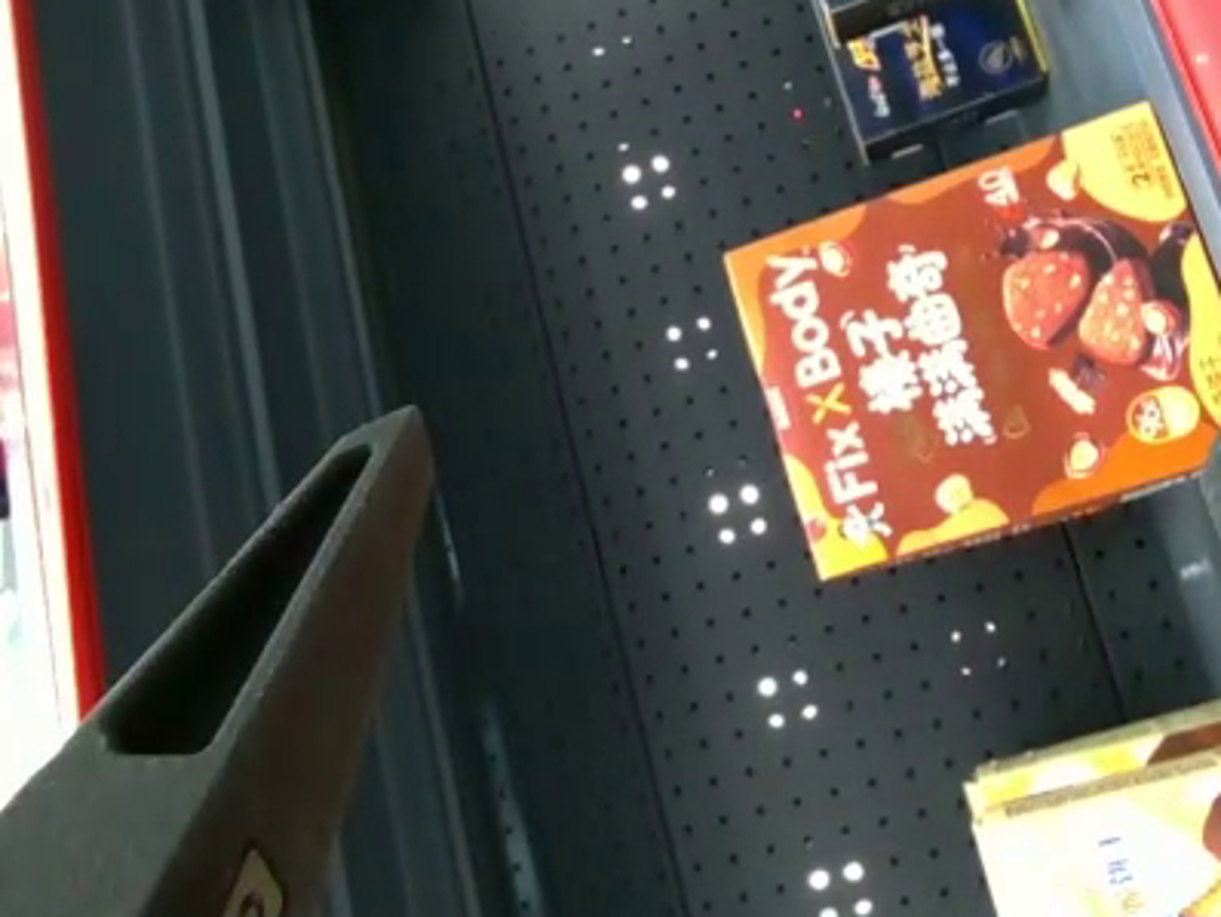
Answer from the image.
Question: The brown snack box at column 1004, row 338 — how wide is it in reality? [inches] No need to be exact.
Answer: 7

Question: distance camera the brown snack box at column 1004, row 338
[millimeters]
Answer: 372

